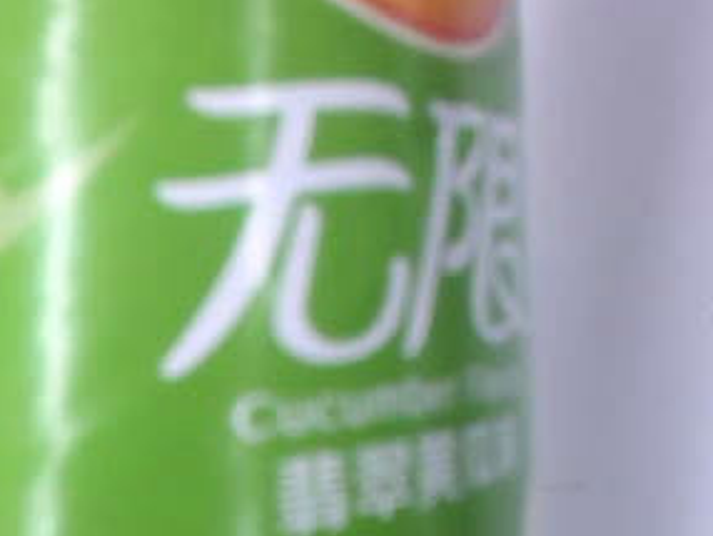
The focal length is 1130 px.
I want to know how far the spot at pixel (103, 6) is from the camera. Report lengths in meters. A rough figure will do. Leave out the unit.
0.07
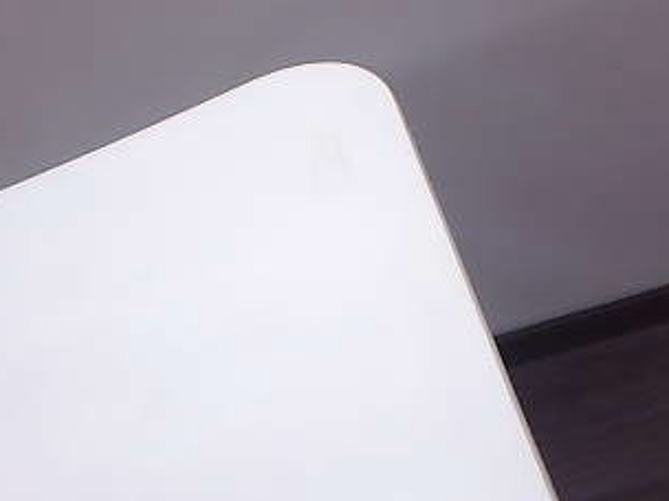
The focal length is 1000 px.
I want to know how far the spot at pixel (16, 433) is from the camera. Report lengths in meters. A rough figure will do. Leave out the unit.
0.38
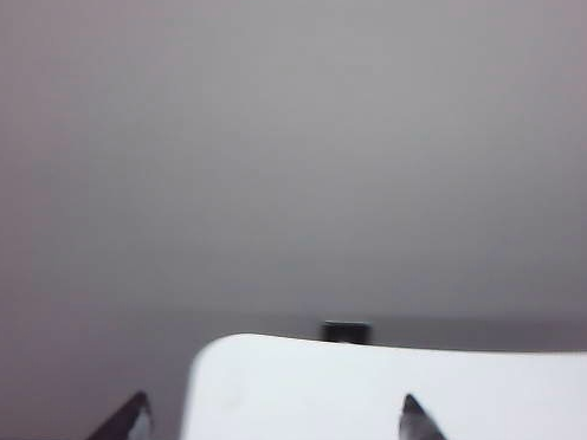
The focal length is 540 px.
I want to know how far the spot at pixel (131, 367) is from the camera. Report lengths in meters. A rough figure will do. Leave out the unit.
1.09
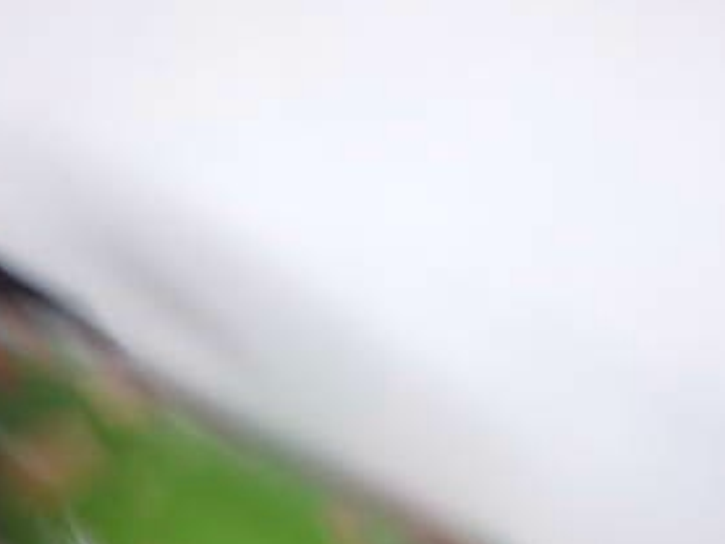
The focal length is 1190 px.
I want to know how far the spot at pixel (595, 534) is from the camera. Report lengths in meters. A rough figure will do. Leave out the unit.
0.31
